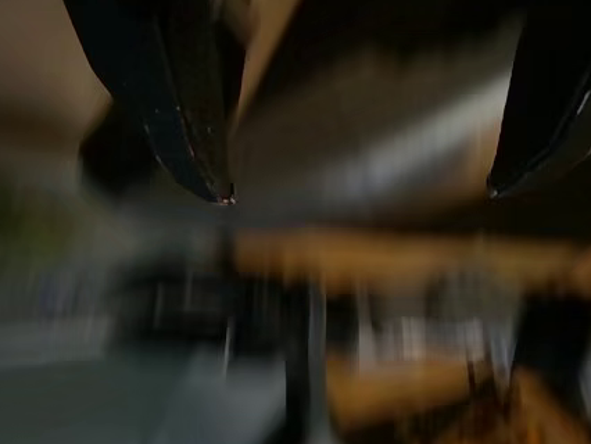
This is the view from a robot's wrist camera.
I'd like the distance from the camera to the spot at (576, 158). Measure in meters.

0.087m

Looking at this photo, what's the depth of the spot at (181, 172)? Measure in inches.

3.8in

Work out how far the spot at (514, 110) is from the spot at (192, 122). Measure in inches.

2.2in

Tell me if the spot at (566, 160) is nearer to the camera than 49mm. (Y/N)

N

